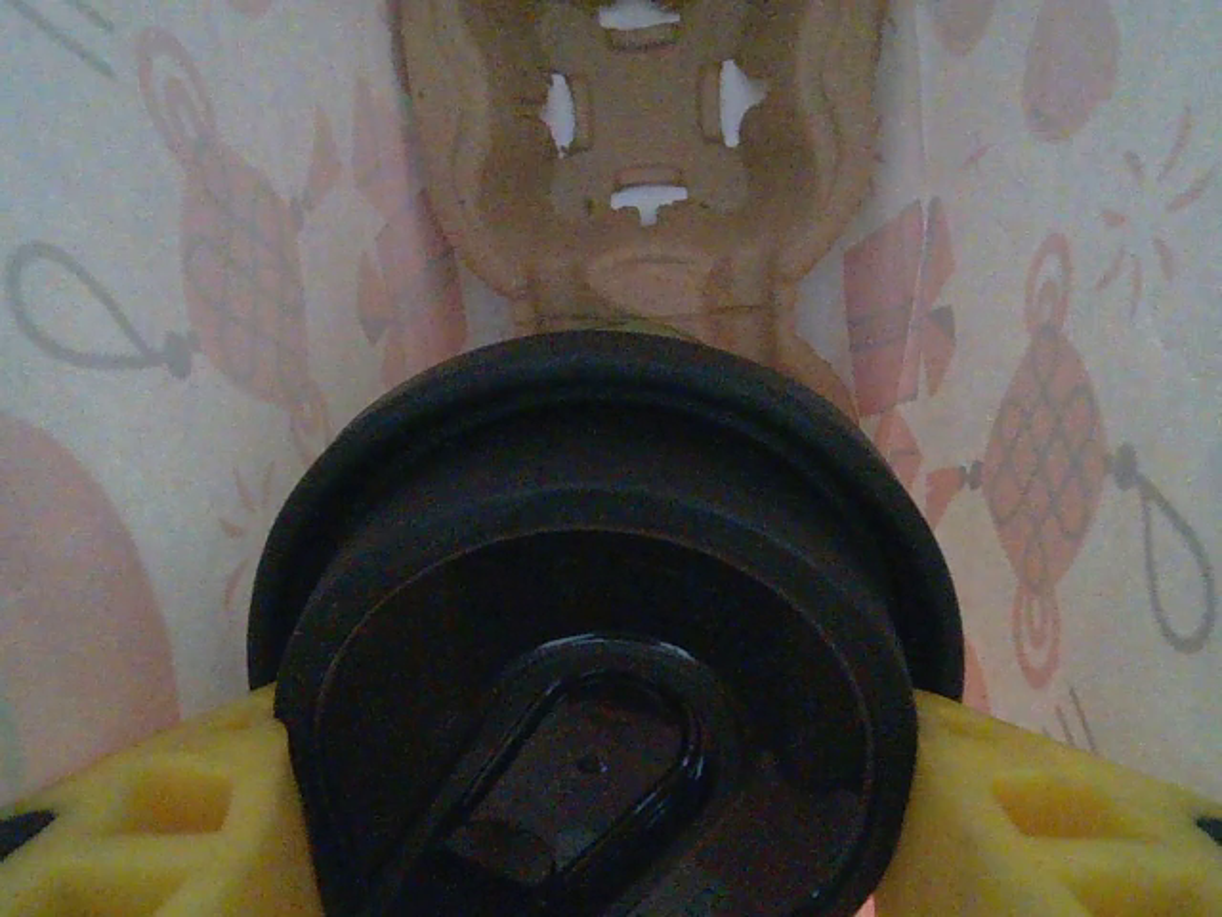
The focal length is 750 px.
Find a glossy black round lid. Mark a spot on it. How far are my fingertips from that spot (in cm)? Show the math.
Where the fingertips would meet: pixel (621, 733), depth ~ 9.3 cm
Glossy black round lid: pixel (604, 610), depth ~ 7.6 cm
Ahead = object depth - fingertip depth = 7.6 - 9.3 = -1.7 cm
Right of the fingertips ~ -0.2 cm
Down from the fingertips ~ -1.9 cm
Straight-line distance = sqrt(ahead**2 + right**2 + down**2) = sqrt((-1.7)**2 + (-0.2)**2 + (-1.9)**2) = 2.6 cm
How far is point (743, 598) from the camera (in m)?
0.073
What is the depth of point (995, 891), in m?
0.054
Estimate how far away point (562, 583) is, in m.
0.075
